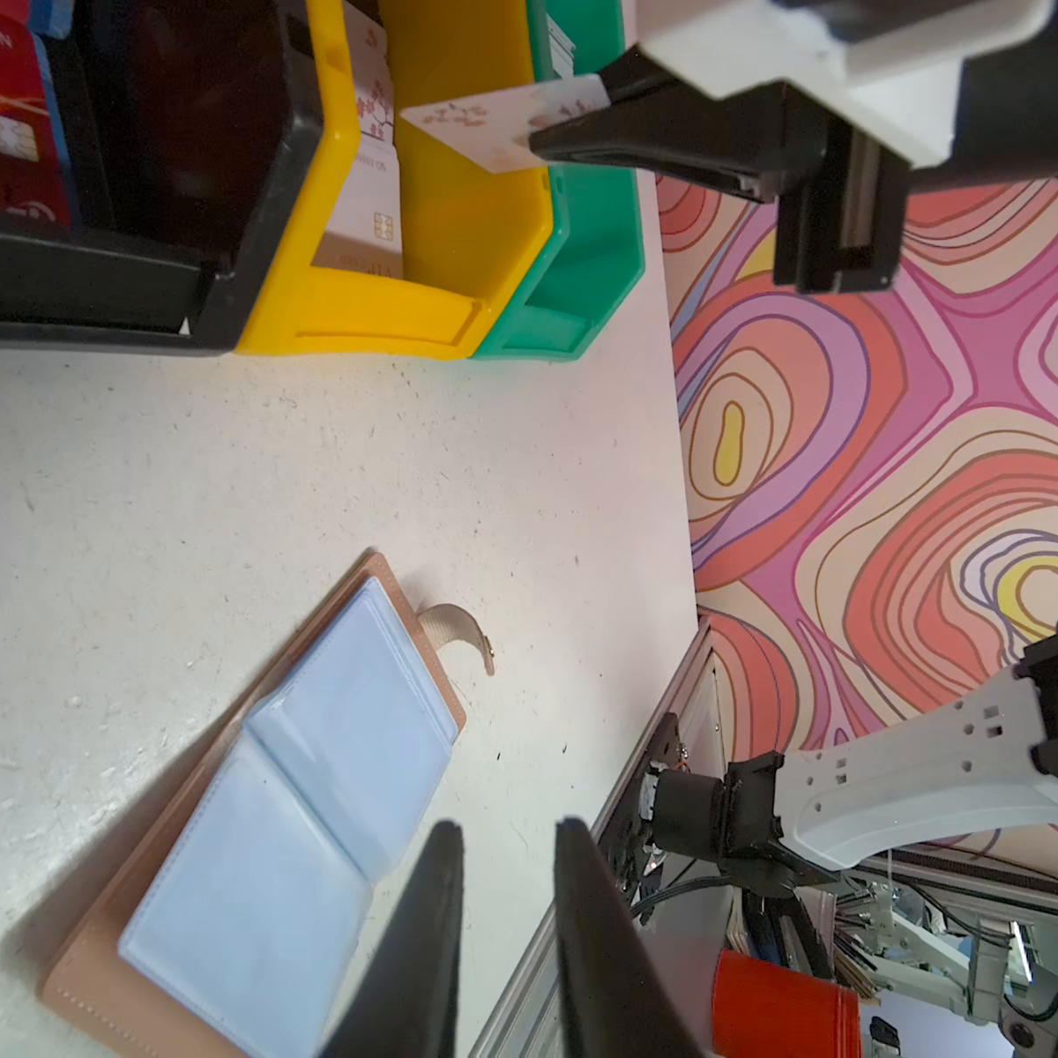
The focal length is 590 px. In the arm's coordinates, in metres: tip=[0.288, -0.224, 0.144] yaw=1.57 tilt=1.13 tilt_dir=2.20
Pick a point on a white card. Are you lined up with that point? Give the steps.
White card: pixel (483, 126)
Where the gripper would land if it went straight down: (94, 746)
Offset right in the picture ≈ 0.066 m
Offset up in the picture ≈ 0.179 m
Picture right, in the arm's axes = (cos(yaw), sin(yaw)) = (cos(1.57), sin(1.57)) = (0.001, 1.000)
Picture up, in the arm's axes = (-sin(yaw), cos(yaw)) = (-1.000, 0.001)
Move = offset right * picture right + offset up * picture up = 0.066 * (0.001, 1.000) + 0.179 * (-1.000, 0.001) = (-0.179, 0.066) m
Target = tip + move = (0.288, -0.224) + (-0.179, 0.066) = (0.109, -0.158) m
Distance to move = sqrt((-0.179)^2 + 0.066^2) = 0.191 m
Lined up (within 0.02 m)? 0.191 >= 0.02, so no
